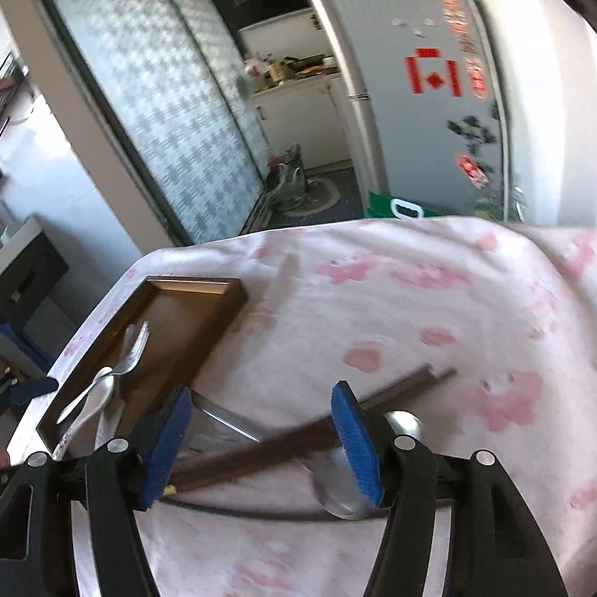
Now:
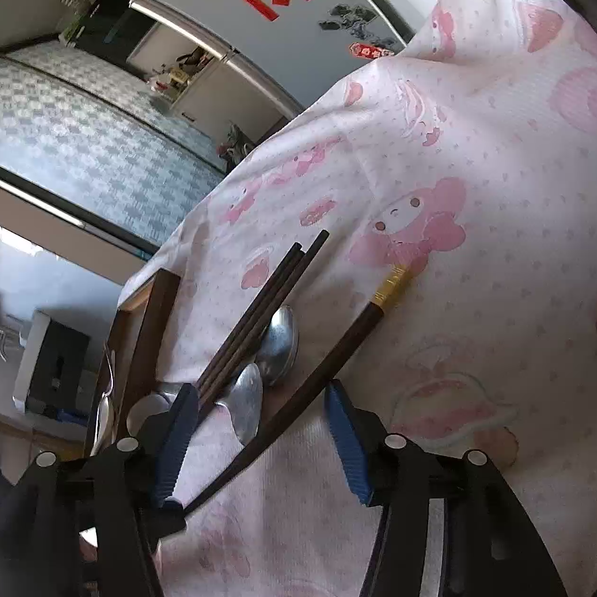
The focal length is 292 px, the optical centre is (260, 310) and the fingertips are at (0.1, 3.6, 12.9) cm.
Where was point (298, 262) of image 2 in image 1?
[424, 380]
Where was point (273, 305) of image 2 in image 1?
[388, 402]
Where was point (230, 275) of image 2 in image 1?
[331, 339]
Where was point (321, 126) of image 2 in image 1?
[449, 250]
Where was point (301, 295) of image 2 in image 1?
[418, 406]
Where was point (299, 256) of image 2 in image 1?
[426, 375]
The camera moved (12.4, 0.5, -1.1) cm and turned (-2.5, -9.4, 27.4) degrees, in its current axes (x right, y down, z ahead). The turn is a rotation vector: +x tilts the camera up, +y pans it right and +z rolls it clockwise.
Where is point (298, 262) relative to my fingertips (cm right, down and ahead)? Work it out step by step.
In image 1: (424, 380)
Lens distortion: too large to triangulate
Estimated depth ~ 16.1 cm
Right of the camera = (x - centre x) * depth / focal length = (298 - 260) * 16.1 / 292 = 2.1 cm
Down from the camera = (y - centre y) * depth / focal length = (262 - 310) * 16.1 / 292 = -2.6 cm
Offset = (right, down, depth) - fingertips = (2.1, -2.6, 16.1) - (0.1, 3.6, 12.9) = (2.0, -6.2, 3.2) cm
Would the fingertips close on that exact spot? no
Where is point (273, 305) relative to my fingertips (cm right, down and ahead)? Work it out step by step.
In image 1: (388, 402)
Lens distortion: too large to triangulate
Estimated depth ~ 16.6 cm
Right of the camera = (x - centre x) * depth / focal length = (273 - 260) * 16.6 / 292 = 0.7 cm
Down from the camera = (y - centre y) * depth / focal length = (305 - 310) * 16.6 / 292 = -0.3 cm
Offset = (right, down, depth) - fingertips = (0.7, -0.3, 16.6) - (0.1, 3.6, 12.9) = (0.6, -3.9, 3.7) cm
Would the fingertips close on that exact spot? no
